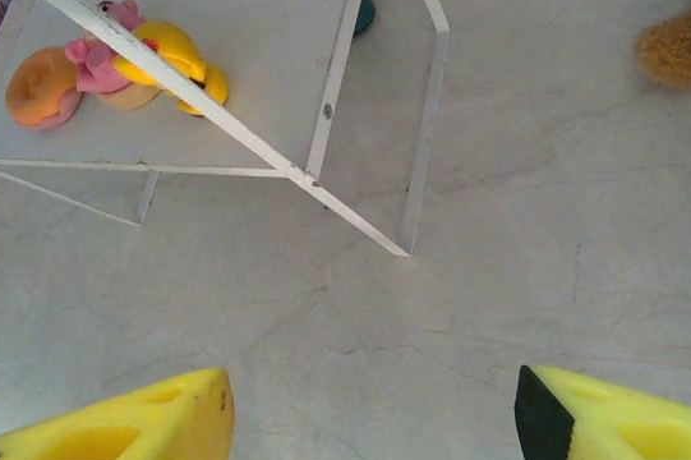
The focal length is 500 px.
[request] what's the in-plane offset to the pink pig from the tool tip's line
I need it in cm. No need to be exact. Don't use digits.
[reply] left sixteen centimetres / up two centimetres
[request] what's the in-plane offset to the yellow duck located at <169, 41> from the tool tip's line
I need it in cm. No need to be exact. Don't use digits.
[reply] left ten centimetres / up four centimetres
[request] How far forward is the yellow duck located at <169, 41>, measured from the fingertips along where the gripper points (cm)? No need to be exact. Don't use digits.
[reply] eighteen centimetres
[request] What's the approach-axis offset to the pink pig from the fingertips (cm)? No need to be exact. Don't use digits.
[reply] twenty-two centimetres
